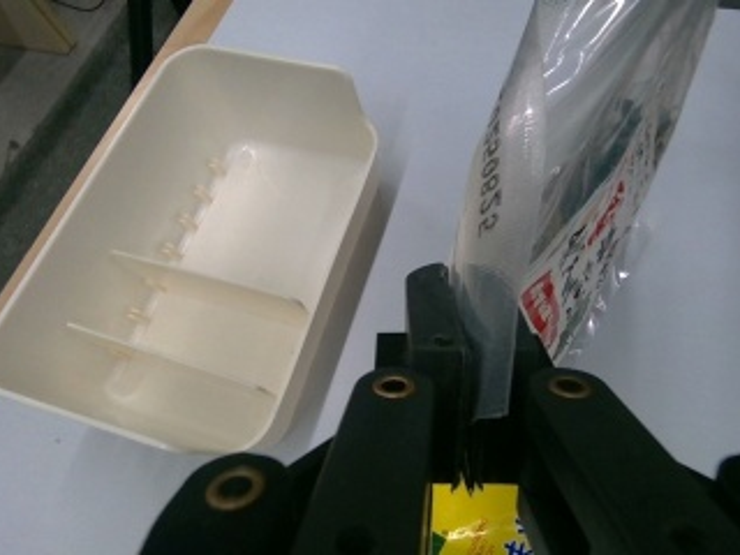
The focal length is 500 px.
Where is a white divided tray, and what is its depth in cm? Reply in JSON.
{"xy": [213, 308], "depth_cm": 34.0}
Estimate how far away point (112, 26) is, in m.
1.42
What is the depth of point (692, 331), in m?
0.31
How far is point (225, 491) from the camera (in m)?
0.06
